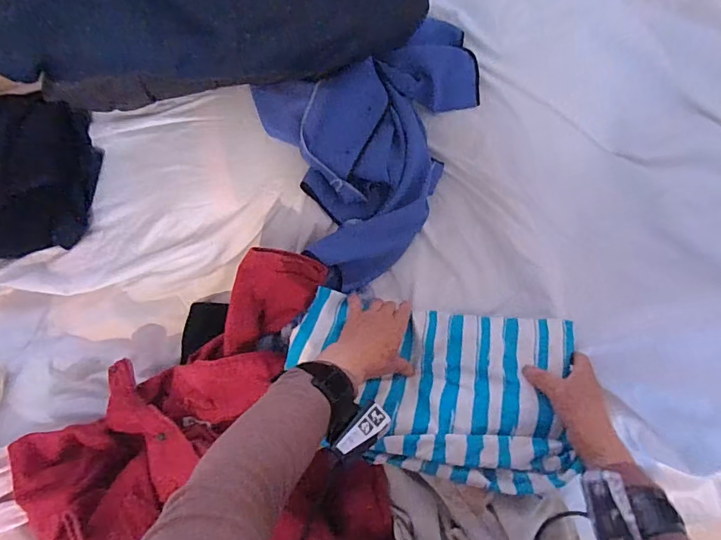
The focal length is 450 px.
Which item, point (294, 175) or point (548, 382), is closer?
point (548, 382)

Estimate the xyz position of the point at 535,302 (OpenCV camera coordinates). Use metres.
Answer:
(0.244, 0.046, 0.632)

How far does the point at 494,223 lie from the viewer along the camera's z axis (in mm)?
677

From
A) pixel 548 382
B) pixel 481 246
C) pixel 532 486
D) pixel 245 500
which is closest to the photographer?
pixel 245 500

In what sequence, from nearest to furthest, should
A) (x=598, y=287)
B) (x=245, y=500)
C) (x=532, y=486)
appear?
(x=245, y=500) → (x=532, y=486) → (x=598, y=287)

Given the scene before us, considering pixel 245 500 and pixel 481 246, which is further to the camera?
pixel 481 246

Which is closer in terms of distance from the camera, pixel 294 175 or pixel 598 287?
pixel 598 287

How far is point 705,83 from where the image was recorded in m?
0.641

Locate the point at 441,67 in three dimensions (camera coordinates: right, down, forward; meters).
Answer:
(0.128, -0.319, 0.712)

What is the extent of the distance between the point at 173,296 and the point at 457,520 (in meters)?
0.526

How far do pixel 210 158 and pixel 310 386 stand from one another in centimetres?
41.3

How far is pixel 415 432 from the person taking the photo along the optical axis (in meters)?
0.533

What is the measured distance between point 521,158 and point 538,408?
378 millimetres

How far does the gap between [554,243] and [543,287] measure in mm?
73

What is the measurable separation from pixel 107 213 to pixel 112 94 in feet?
0.695

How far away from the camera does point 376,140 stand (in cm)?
67.9

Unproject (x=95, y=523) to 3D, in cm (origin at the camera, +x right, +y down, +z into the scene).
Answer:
(-32.1, 30.7, 54.7)

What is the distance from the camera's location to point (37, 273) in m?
0.746

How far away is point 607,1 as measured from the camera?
2.469 feet

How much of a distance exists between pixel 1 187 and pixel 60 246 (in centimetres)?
13.1

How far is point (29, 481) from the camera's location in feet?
1.792

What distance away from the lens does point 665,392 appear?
0.533 metres

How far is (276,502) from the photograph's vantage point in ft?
1.097
